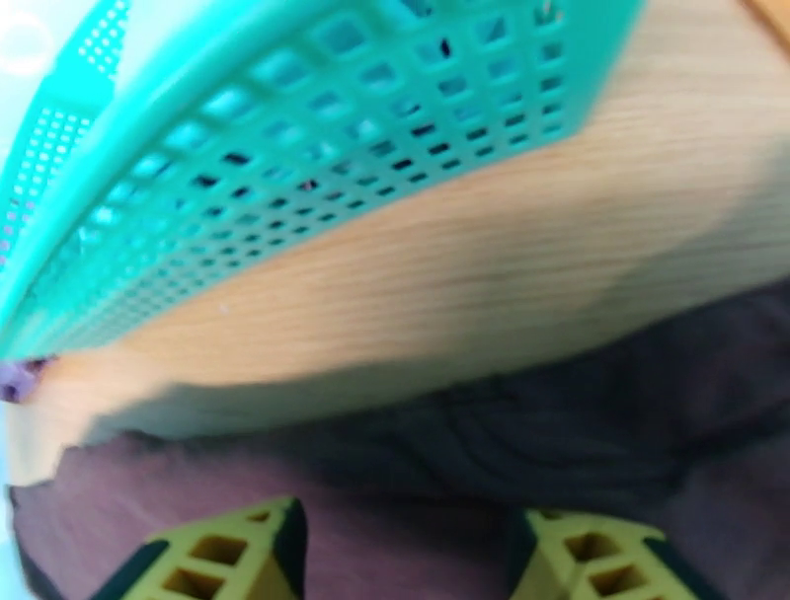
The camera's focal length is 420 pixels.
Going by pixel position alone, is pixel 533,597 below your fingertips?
Yes.
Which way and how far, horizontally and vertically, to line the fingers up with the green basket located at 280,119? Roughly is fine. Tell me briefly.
That's 0.02 m left and 0.08 m up.
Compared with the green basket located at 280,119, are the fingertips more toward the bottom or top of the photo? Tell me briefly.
The fingertips are closer to the bottom edge than the green basket located at 280,119.
